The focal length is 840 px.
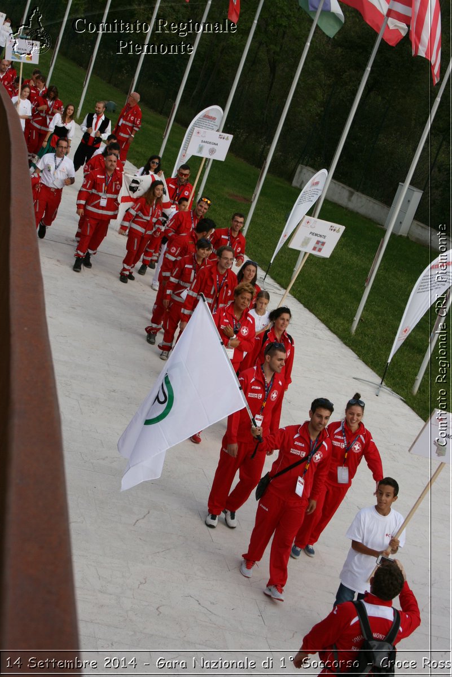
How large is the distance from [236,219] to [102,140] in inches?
325

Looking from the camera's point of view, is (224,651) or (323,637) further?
(224,651)

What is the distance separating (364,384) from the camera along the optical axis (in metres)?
15.5

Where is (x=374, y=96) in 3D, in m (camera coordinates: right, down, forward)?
(7.72, -12.60, 43.84)

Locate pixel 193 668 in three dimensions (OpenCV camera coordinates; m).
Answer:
(-0.24, 2.42, 6.19)

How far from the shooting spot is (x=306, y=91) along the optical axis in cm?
4475

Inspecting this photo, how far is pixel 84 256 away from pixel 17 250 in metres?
11.3

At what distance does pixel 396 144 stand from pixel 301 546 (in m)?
35.2

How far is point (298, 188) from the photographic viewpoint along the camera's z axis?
134 ft

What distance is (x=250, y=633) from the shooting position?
6.89 meters

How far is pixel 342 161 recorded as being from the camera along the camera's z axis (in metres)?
41.8

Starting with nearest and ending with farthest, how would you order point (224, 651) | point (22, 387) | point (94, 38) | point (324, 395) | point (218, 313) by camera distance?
point (22, 387) < point (224, 651) < point (218, 313) < point (324, 395) < point (94, 38)

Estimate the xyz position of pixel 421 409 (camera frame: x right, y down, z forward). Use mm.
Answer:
(3582, 1299, 15469)

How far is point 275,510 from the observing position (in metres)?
7.47

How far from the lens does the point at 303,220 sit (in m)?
14.0

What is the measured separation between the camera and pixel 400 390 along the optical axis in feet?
53.5

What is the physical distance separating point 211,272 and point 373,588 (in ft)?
21.0

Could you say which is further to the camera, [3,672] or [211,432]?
[211,432]

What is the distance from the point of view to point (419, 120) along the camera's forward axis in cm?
4225

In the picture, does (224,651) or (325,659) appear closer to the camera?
(325,659)

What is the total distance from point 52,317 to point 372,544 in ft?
21.2

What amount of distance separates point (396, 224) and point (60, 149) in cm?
2503

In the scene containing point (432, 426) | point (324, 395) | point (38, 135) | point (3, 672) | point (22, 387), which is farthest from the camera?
point (38, 135)
